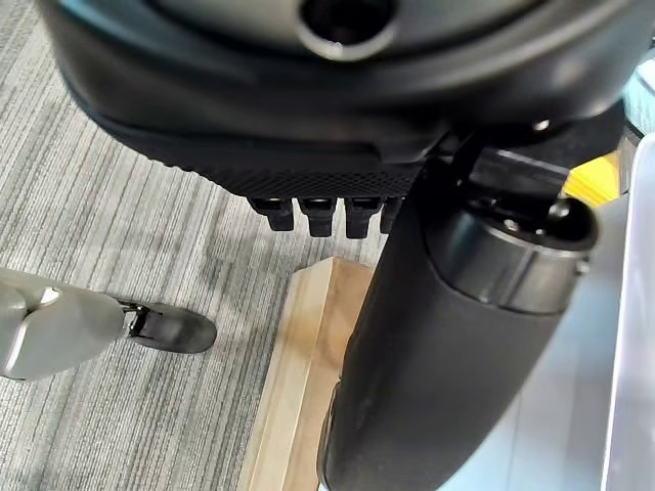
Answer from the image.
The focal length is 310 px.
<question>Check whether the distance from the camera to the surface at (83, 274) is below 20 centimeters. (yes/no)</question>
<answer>No.</answer>
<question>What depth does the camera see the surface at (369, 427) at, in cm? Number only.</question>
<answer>7.6</answer>
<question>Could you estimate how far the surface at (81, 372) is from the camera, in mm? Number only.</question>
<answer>441</answer>
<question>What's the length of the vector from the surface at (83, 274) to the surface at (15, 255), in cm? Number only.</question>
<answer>8.7</answer>
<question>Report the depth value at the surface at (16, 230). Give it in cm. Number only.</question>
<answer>43.7</answer>
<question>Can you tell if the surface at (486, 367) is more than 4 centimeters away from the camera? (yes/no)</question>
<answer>Yes.</answer>
